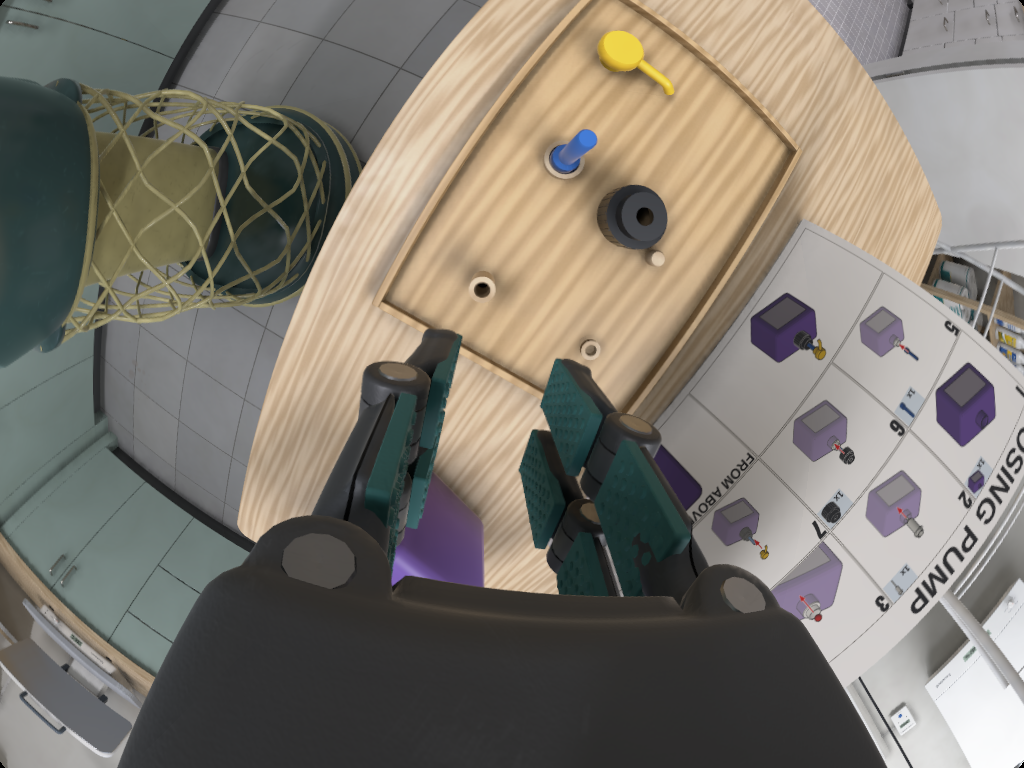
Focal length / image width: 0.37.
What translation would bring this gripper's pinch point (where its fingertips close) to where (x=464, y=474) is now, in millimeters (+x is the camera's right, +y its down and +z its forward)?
(-38, 69, 222)

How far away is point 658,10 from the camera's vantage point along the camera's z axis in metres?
0.20

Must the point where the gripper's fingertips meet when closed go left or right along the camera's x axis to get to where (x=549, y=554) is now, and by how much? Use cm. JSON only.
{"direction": "right", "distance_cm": 1.8}

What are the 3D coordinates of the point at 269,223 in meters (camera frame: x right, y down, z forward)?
(-0.590, -0.390, 0.747)

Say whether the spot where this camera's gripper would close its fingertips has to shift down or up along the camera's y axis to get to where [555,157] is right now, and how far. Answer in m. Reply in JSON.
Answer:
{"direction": "up", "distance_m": 0.172}

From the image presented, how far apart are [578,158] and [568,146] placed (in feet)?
0.05

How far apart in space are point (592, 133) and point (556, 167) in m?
0.07

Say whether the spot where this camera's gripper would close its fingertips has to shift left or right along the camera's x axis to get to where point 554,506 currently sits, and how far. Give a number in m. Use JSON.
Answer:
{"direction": "right", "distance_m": 0.019}

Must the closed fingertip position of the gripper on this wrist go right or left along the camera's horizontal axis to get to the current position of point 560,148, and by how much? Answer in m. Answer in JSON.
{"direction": "right", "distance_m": 0.040}

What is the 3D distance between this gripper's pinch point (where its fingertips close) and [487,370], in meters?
0.19

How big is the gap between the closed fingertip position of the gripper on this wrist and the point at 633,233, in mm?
180

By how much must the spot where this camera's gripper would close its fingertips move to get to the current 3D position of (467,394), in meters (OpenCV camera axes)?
(-0.031, -0.007, 0.192)

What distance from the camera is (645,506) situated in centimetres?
6.8

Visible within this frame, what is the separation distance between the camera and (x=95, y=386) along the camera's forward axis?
1.02 meters

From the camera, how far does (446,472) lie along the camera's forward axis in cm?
34.9

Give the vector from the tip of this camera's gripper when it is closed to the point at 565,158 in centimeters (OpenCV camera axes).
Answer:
(4.1, -16.3, 9.1)

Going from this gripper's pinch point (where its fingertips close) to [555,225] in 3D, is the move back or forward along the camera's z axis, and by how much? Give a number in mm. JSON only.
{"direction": "forward", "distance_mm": 138}

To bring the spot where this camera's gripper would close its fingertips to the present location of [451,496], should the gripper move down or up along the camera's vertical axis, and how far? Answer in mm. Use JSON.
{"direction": "down", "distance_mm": 87}

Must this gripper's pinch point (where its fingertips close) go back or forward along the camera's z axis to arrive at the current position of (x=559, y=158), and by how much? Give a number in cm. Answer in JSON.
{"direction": "forward", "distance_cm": 10.2}
